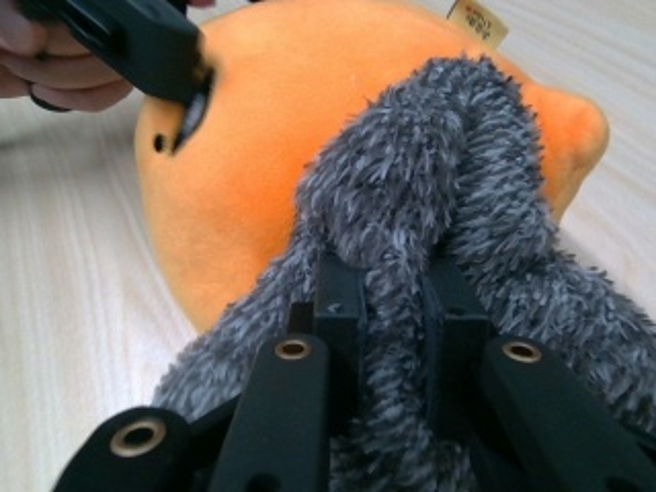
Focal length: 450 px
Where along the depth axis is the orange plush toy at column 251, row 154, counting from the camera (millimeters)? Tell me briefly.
Roughly 125 mm from the viewpoint.
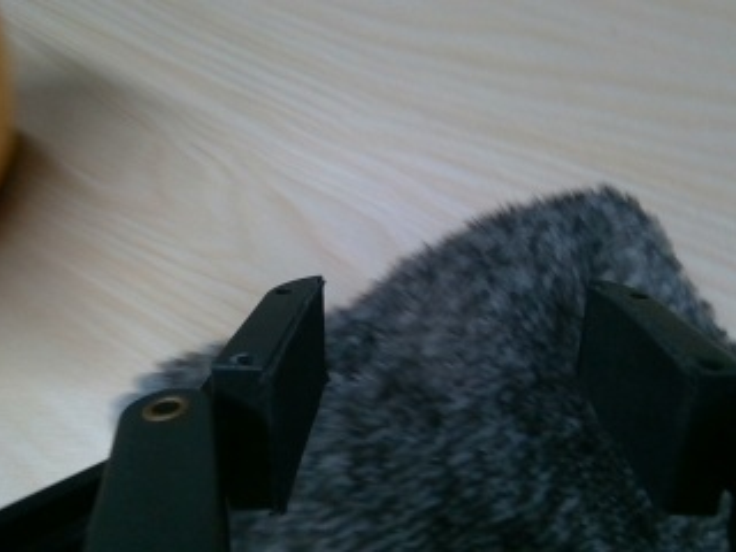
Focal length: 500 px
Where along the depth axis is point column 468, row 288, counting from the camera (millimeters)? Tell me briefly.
Roughly 114 mm from the viewpoint.
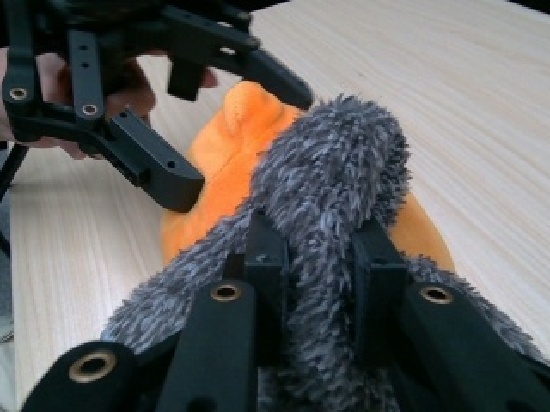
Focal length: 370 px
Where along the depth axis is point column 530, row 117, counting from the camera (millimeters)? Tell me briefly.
Roughly 319 mm from the viewpoint.
